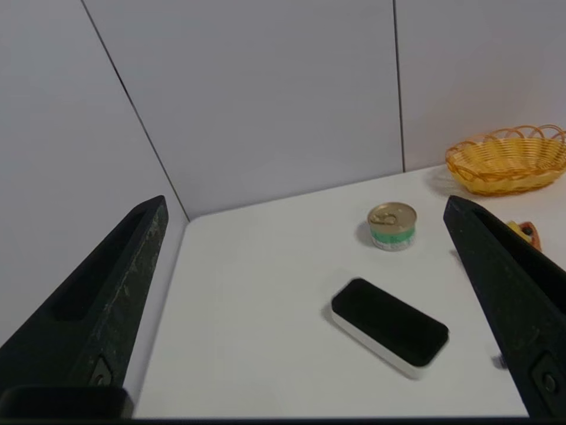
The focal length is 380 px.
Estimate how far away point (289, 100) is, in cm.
57.9
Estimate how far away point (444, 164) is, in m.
0.623
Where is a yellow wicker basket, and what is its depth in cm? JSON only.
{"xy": [515, 158], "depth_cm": 56.0}
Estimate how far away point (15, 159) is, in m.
0.352
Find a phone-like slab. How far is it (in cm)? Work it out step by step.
Pixel: (389, 327)
Opposite edges: (336, 293), (436, 357)
Apparent size = √((436 − 336)² + (357 − 293)²) = 119 px
Actual size ≈ 12.2 cm
Depth = focal length × actual size / apparent size = 380 × 12.2 / 119 = 39.0 cm
